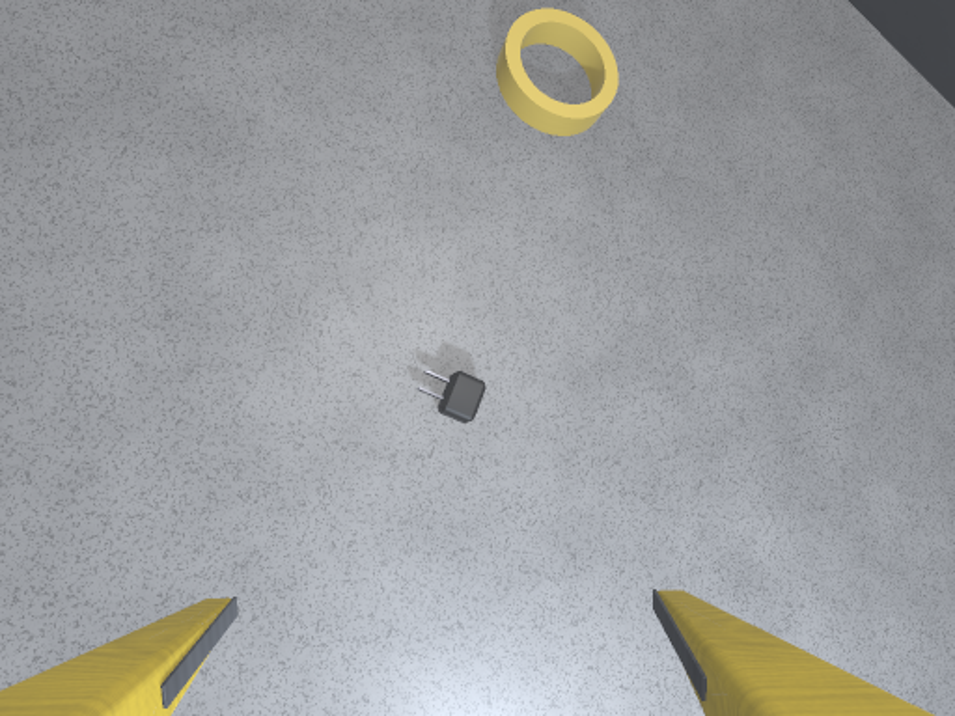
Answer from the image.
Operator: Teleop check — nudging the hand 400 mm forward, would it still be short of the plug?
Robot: nope
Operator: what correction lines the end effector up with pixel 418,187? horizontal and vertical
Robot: Move the gripper 41 mm left and 143 mm up.
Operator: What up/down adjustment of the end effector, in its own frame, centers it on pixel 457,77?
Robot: Estimate: 238 mm up.
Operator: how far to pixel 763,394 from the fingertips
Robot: Roughly 424 mm.
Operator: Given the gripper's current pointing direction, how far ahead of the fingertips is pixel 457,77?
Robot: 346 mm or so.
